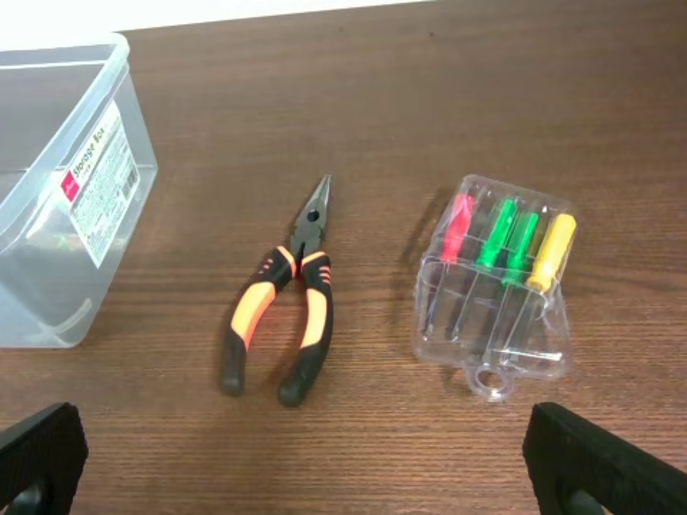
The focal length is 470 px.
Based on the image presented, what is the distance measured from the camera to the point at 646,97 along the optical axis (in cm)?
39.5

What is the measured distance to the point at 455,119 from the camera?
0.384m

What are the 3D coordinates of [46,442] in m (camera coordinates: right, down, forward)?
(-0.053, 0.033, 0.077)

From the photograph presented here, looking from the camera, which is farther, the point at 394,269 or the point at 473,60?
the point at 473,60

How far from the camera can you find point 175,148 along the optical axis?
372 mm

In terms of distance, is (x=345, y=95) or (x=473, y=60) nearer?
(x=345, y=95)

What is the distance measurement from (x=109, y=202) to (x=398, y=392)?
0.641ft

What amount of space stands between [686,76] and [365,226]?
320 mm

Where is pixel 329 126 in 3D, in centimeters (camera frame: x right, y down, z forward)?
(-1.2, -10.8, 38.3)

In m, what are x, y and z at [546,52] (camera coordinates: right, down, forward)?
(0.188, -0.192, 0.451)

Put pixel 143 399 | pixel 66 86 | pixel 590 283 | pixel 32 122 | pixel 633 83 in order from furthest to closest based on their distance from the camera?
pixel 633 83 > pixel 32 122 > pixel 66 86 > pixel 590 283 > pixel 143 399

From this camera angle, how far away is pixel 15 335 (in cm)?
23.4

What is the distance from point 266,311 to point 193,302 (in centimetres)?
4.5

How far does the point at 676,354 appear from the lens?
0.800 feet

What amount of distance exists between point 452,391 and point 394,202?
0.451 feet

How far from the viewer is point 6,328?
226mm

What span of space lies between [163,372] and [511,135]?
301 mm

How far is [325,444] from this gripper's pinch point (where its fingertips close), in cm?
13.1

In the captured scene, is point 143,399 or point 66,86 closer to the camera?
point 143,399

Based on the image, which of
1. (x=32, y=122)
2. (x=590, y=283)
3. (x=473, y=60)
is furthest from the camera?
(x=473, y=60)

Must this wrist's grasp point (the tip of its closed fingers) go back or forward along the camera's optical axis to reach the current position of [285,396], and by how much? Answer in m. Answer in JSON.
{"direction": "forward", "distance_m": 0.129}

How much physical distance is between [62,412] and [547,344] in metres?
0.228

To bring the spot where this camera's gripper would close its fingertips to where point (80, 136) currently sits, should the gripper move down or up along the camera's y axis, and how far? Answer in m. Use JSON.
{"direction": "up", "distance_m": 0.096}

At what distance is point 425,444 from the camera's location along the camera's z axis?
215 mm

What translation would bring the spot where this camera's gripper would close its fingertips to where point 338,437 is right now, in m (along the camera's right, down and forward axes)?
(0.007, 0.049, 0.122)

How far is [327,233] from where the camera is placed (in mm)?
303

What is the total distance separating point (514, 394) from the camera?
230 mm
